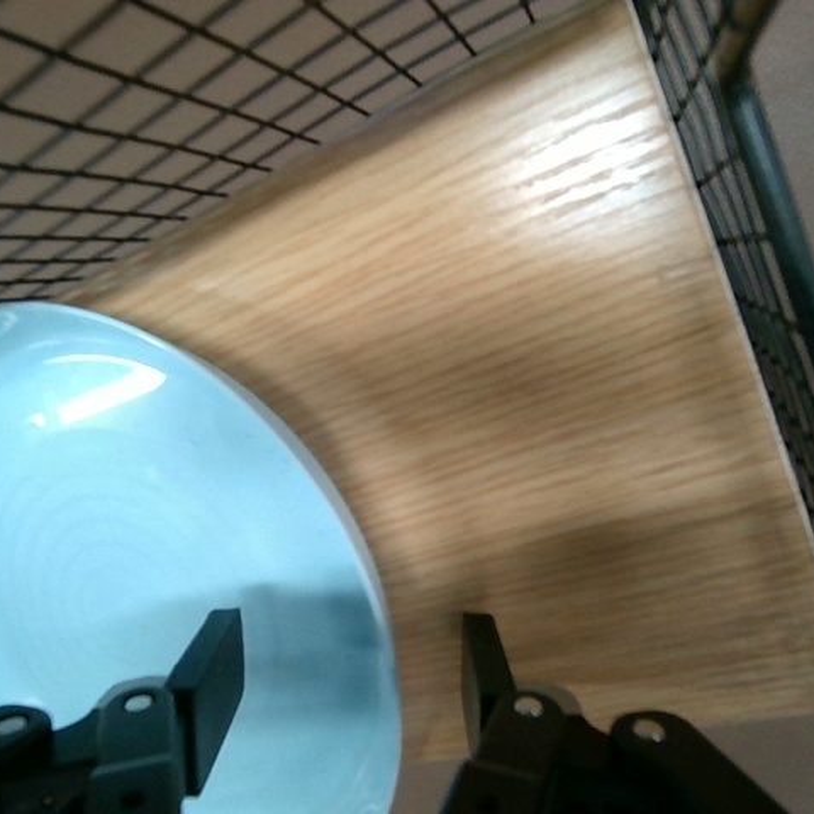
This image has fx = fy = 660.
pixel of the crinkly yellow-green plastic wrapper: crinkly yellow-green plastic wrapper not found
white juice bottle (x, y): can't see any white juice bottle
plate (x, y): <73, 560>
